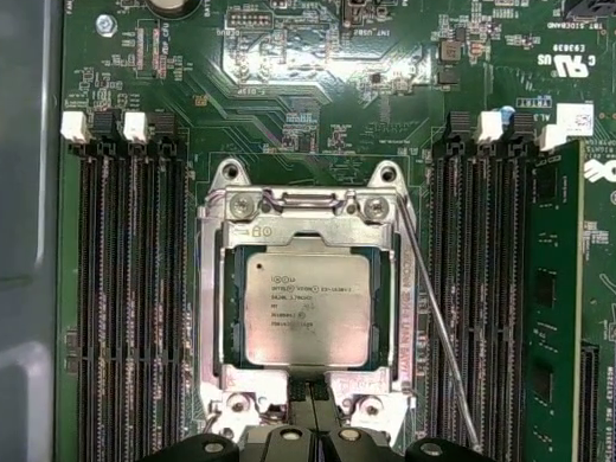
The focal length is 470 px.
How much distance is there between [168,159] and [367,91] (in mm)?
76

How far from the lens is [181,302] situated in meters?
0.168

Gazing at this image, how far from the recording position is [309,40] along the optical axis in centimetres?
17.2

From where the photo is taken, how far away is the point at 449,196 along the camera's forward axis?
0.170 m

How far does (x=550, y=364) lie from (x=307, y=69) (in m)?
0.129

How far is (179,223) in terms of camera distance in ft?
0.549

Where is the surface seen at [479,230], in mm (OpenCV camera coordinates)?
(61, 0, 170)

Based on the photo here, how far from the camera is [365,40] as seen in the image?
173mm

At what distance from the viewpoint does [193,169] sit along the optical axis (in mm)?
170

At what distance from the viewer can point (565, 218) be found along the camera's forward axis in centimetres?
14.7

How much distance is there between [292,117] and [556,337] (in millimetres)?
114

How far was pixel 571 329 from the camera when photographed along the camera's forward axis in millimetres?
143

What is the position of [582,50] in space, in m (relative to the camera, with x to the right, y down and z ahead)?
(0.100, -0.066, 0.175)

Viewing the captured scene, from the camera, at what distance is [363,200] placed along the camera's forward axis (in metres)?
0.165

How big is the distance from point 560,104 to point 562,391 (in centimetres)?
10.0

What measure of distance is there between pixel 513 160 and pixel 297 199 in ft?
0.249

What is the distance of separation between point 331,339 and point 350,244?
0.033m

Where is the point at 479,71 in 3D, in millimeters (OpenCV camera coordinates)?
(62, -58, 174)
